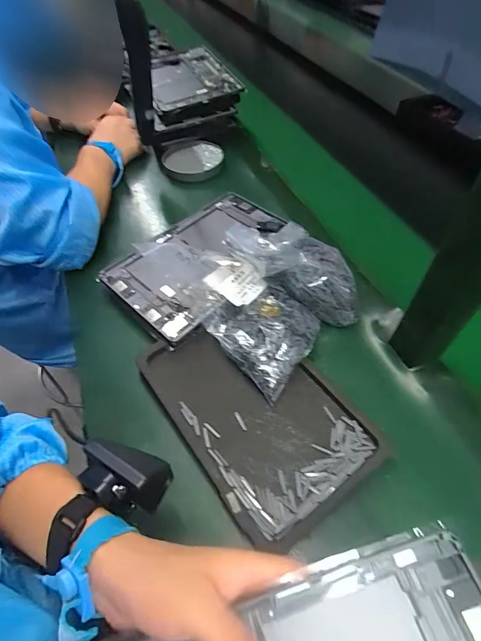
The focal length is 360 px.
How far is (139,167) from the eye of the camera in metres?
0.673

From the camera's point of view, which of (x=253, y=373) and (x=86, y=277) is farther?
(x=86, y=277)

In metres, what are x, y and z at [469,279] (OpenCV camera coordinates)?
(0.203, -0.036, 0.323)

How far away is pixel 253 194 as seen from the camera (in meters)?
0.617

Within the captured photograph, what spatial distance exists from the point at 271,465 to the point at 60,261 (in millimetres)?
386

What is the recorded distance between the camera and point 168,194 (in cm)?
66.5

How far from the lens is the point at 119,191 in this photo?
2.131ft

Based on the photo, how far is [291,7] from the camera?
1.357m

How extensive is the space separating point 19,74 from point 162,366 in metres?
0.841

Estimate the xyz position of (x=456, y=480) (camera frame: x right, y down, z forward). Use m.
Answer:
(0.209, 0.154, 0.351)

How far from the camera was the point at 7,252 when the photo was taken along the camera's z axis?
1.505 feet

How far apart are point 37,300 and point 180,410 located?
1.526 ft

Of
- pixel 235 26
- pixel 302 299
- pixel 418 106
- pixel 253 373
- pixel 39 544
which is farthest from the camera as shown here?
pixel 235 26

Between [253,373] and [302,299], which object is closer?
[253,373]

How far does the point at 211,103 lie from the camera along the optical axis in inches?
27.12

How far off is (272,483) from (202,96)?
68.0 cm

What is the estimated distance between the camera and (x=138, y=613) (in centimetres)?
19.6

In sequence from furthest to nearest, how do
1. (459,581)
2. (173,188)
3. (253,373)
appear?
(173,188) > (253,373) > (459,581)

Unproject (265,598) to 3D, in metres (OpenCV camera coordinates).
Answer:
(0.014, 0.160, 0.208)

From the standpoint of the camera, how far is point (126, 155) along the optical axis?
681 millimetres

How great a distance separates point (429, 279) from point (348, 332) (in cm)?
12.5

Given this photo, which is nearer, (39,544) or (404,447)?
(39,544)

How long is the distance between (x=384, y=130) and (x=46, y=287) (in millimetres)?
860
